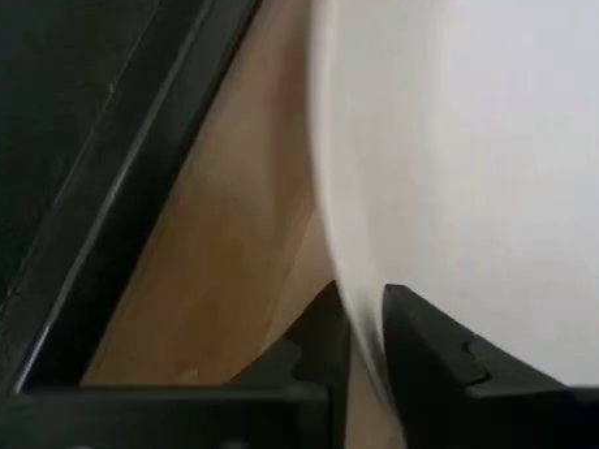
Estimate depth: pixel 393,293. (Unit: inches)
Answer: Estimated at 3.7 inches.
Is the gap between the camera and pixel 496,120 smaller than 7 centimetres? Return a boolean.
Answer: False
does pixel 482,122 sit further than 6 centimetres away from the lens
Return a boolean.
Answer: True
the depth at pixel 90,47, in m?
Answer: Looks like 0.112 metres.
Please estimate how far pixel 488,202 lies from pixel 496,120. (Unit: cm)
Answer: Roughly 2.6 centimetres.
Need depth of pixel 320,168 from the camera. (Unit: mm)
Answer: 117 millimetres or so.
